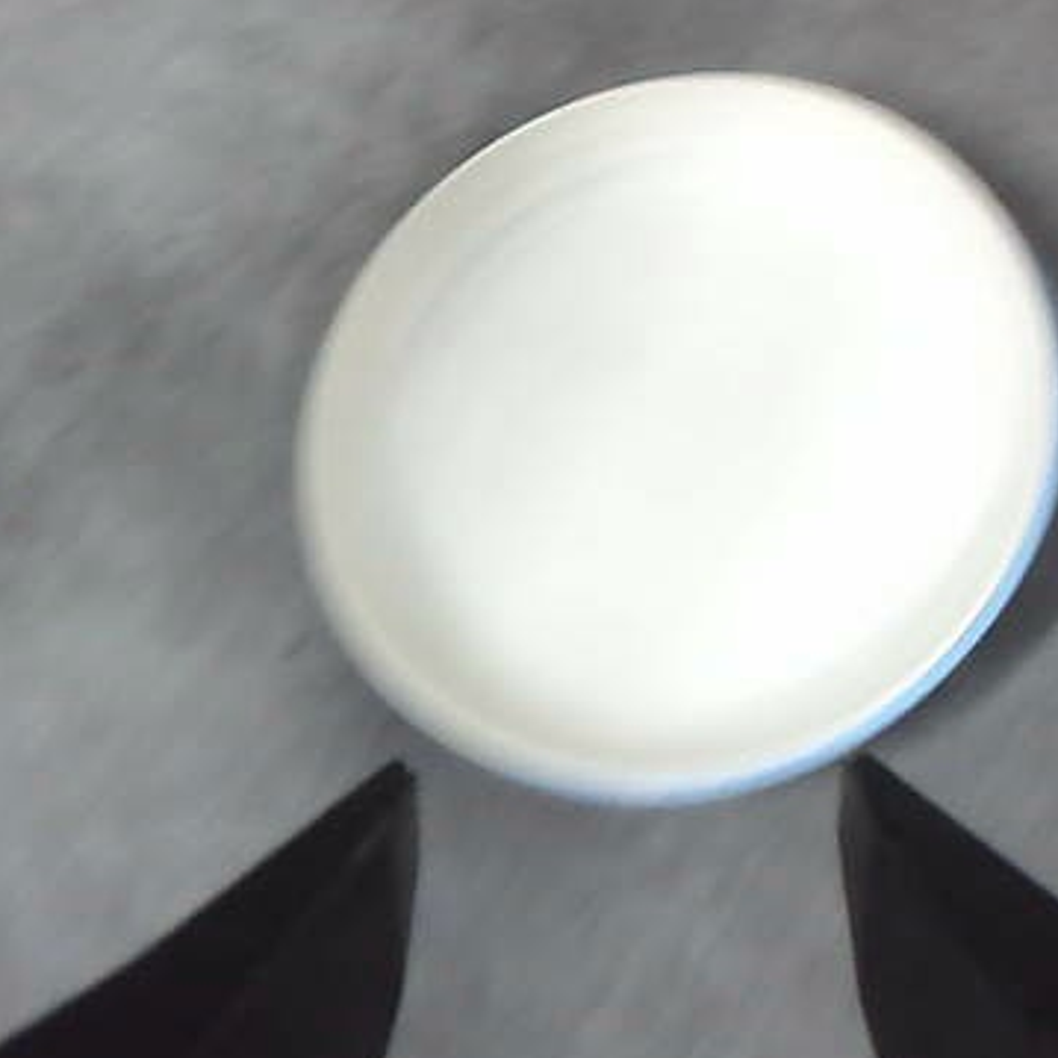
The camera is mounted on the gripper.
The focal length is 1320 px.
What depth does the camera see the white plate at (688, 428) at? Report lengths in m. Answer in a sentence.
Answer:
The white plate at (688, 428) is at a depth of 0.367 meters.
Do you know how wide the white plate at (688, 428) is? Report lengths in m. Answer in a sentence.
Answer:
Edge to edge, the white plate at (688, 428) spans 0.202 meters.
